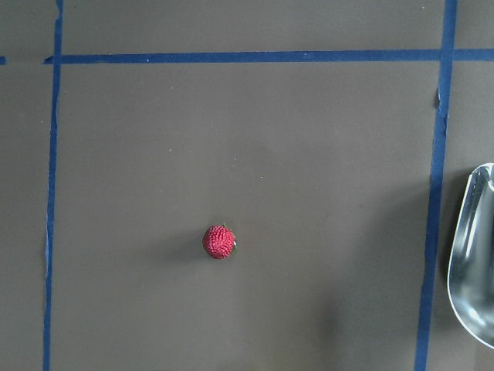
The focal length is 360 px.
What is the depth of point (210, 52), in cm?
35.9
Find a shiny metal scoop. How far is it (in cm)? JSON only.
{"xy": [474, 255], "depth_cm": 29.0}
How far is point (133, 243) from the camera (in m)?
0.387
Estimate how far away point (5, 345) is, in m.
0.431
